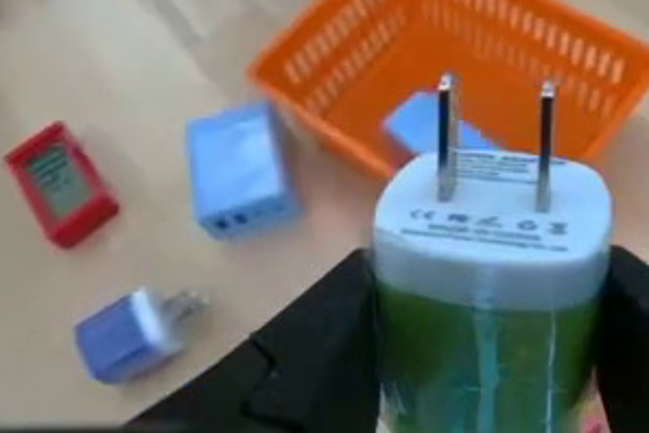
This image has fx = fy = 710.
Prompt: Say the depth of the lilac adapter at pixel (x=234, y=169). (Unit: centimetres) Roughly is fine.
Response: ~33 centimeters

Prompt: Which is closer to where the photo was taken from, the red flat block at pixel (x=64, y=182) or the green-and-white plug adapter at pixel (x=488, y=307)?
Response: the green-and-white plug adapter

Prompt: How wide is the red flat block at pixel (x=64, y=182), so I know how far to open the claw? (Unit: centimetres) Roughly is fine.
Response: ~4 centimeters

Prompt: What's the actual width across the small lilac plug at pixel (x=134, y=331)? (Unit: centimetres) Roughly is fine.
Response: ~3 centimeters

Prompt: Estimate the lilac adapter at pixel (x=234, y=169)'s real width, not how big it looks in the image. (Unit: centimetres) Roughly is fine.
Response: ~5 centimeters

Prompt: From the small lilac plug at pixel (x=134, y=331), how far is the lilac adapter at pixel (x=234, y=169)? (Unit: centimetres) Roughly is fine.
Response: ~8 centimeters

